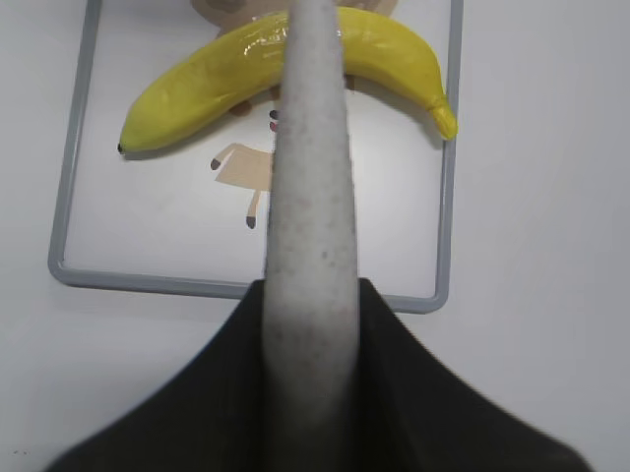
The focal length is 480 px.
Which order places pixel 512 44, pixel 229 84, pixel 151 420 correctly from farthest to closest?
pixel 512 44
pixel 229 84
pixel 151 420

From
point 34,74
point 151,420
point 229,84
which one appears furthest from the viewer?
point 34,74

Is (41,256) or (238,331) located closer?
(238,331)

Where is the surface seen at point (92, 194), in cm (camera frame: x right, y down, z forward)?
(-12.3, -1.3, 26.7)

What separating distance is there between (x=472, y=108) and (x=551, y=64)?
0.060 meters

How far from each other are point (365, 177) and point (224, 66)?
9.9 centimetres

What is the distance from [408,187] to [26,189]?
0.214m

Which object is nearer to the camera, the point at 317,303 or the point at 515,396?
the point at 317,303

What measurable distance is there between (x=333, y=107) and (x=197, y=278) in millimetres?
195

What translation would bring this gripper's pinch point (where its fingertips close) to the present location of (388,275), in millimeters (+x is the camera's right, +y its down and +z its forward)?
(42, 8, 157)

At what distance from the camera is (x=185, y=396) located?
0.072 meters

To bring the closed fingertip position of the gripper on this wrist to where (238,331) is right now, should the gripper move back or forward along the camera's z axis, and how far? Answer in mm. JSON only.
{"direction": "back", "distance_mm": 30}

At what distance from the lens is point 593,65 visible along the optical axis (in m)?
0.308

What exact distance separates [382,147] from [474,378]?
14.6 cm

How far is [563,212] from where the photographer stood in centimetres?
29.9

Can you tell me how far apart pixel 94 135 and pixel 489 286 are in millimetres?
244

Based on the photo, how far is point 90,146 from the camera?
0.269 meters

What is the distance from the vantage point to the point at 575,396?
0.291m

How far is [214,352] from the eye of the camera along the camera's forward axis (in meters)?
0.085

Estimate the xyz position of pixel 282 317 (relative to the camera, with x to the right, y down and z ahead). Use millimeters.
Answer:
(-6, 18, 87)

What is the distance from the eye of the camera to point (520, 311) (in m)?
0.291

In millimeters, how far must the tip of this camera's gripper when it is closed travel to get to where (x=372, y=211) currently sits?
165

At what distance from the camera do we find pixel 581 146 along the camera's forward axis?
30.3 centimetres

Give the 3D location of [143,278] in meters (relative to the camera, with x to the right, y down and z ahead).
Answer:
(-0.095, 0.033, 0.265)

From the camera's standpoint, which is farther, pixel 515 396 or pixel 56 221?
pixel 515 396

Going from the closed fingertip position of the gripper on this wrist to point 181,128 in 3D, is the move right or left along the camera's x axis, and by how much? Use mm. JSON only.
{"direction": "left", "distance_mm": 69}

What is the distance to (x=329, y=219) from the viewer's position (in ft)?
0.294
